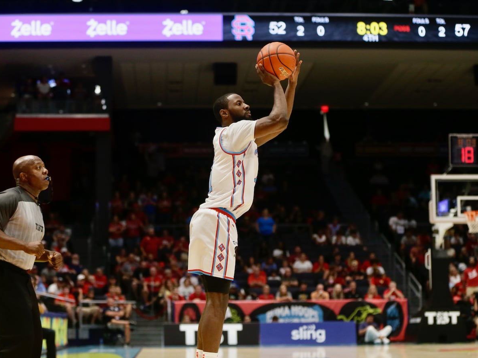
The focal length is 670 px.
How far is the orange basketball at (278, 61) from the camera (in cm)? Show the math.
Edges: (261, 48), (294, 70)
True span ≈ 28.4 cm
Apparent span = √((294 - 261)² + (70 - 48)²) = 40 px
Depth = focal length × true span / apparent span = 670 × 28.4 / 40 = 475.7 cm
